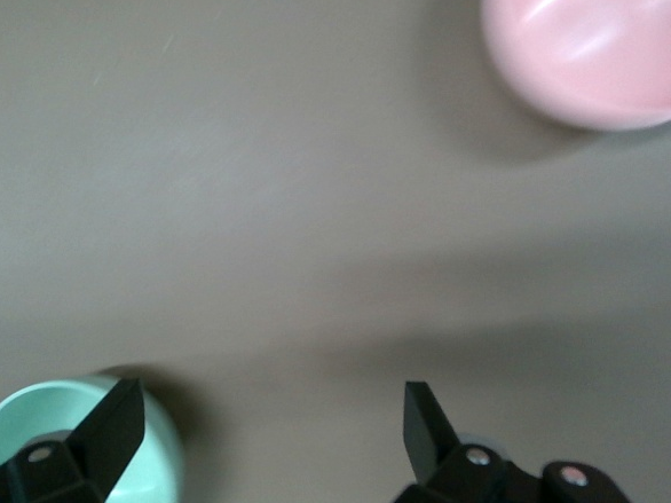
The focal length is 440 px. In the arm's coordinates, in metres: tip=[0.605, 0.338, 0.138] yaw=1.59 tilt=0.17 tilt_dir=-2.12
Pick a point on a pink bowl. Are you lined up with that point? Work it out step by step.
Pink bowl: pixel (585, 38)
Spot straight below the gripper: (319, 311)
Error right in the image: about 0.166 m
Error up in the image: about 0.172 m
Image right, in the arm's axes = (cos(yaw), sin(yaw)) = (cos(1.59), sin(1.59)) = (-0.019, 1.000)
Image up, in the arm's axes = (-sin(yaw), cos(yaw)) = (-1.000, -0.019)
Move = error right * image right + error up * image up = 0.166 * (-0.019, 1.000) + 0.172 * (-1.000, -0.019) = (-0.175, 0.163) m
Target = tip + move = (0.605, 0.338) + (-0.175, 0.163) = (0.430, 0.501) m
Length of the move = sqrt((-0.175)^2 + 0.163^2) = 0.239 m
Lined up (within 0.02 m)? 0.239 >= 0.02, so no
